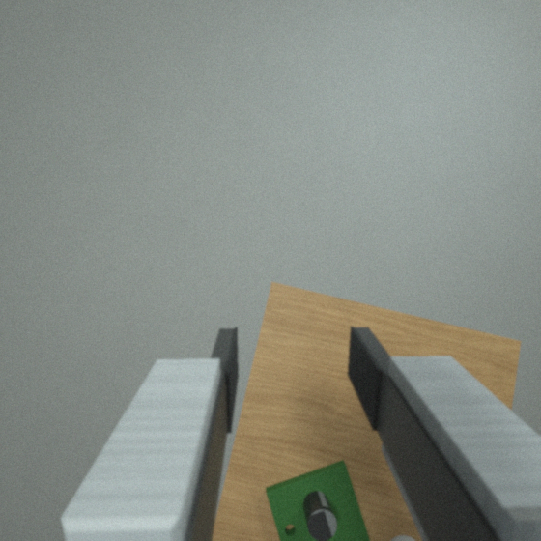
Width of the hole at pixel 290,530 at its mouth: 11mm
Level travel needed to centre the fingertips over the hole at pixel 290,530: 207mm
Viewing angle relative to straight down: 7 degrees
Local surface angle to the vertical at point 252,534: 90 degrees
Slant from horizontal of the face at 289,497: 0 degrees
